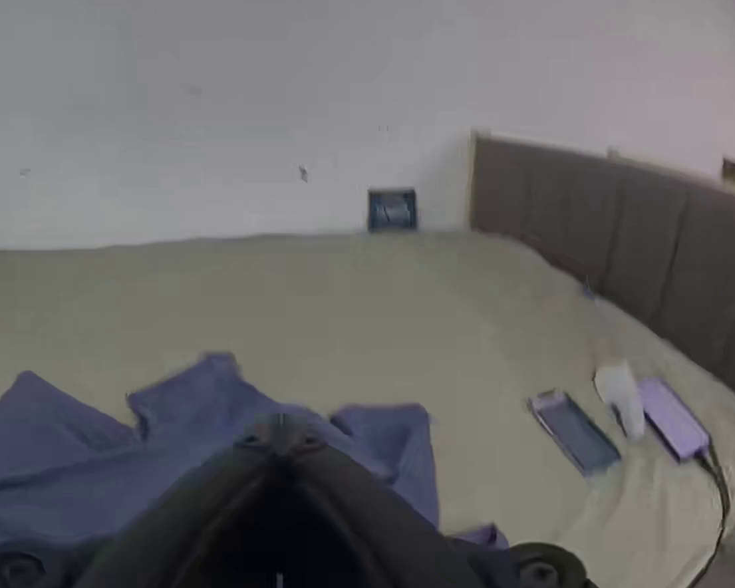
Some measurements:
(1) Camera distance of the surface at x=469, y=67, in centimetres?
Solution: Roughly 118.9 cm
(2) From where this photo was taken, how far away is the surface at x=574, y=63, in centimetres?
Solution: Roughly 130.8 cm
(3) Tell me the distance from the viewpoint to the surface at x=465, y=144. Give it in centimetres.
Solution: Roughly 129.7 cm
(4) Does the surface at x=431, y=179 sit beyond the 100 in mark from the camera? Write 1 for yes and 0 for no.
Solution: 0
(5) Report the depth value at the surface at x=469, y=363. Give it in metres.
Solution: Roughly 0.608 m
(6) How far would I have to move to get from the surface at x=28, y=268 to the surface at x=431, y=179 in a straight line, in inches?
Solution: Roughly 53.4 in
